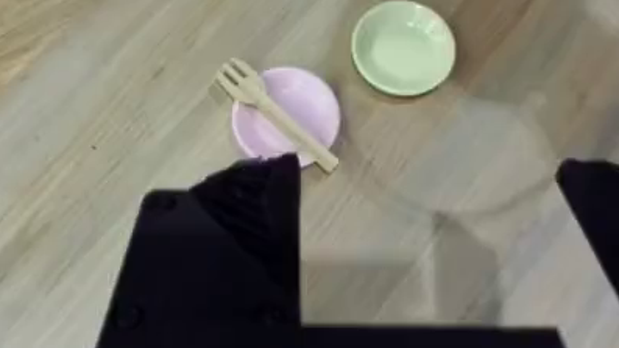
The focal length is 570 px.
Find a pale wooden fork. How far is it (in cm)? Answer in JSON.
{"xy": [239, 78], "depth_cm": 42.2}
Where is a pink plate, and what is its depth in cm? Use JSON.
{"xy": [298, 89], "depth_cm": 42.6}
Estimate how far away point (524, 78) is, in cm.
44.0
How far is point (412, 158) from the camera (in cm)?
41.9
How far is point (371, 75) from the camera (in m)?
0.43
